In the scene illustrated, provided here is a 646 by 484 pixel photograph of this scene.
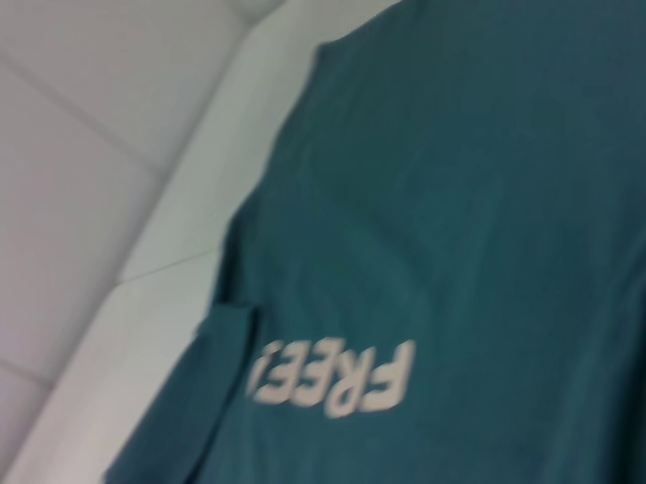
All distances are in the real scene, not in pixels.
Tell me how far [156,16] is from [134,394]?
2.379ft

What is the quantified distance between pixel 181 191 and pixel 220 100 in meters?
0.230

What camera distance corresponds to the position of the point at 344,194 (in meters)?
0.595

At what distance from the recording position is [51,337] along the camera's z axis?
936 mm

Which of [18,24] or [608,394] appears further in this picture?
[18,24]

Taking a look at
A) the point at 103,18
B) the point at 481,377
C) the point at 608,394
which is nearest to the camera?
the point at 608,394

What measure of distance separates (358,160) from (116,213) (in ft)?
1.838

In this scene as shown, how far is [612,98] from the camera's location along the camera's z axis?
40.5 cm

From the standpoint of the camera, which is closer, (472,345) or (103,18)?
(472,345)

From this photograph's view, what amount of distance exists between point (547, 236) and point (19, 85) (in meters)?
0.871

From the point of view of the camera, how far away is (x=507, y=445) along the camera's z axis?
1.054 ft

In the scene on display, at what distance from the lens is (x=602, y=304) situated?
32.3 cm

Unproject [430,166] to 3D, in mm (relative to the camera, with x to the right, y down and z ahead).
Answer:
(86, -66, 515)

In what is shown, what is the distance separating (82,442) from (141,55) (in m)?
0.674

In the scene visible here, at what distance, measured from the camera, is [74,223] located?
976 millimetres

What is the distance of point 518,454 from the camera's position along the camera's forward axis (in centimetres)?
31.3

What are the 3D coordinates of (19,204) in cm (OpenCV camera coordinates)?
(-46.5, -6.1, 92.8)

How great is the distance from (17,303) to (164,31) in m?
0.541

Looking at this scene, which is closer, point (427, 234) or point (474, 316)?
point (474, 316)

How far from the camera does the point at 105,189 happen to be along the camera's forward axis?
39.96 inches

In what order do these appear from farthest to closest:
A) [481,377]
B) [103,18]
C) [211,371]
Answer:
[103,18], [211,371], [481,377]

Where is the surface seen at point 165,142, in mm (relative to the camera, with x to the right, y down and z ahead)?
(-292, -183, 1095)

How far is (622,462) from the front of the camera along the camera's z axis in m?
0.276
